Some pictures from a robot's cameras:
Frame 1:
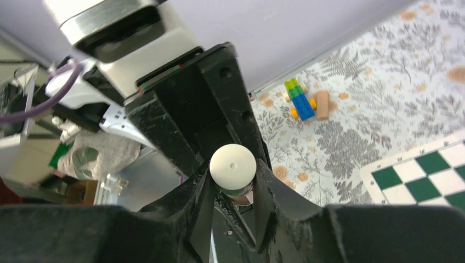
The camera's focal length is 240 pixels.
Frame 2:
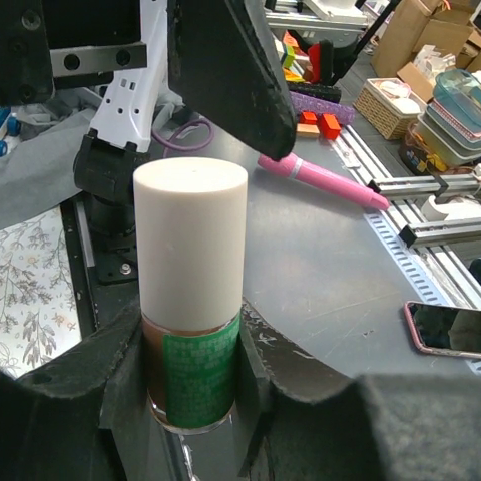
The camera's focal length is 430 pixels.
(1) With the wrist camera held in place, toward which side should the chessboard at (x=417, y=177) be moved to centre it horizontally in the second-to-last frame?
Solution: Left
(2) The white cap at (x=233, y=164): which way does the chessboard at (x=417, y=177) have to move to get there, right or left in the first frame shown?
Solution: Left
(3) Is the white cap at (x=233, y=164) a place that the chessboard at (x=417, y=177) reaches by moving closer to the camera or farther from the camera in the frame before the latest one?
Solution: Closer
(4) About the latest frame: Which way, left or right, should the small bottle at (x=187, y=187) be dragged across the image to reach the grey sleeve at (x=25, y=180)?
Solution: Left
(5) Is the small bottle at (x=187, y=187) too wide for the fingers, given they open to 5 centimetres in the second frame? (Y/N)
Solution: N
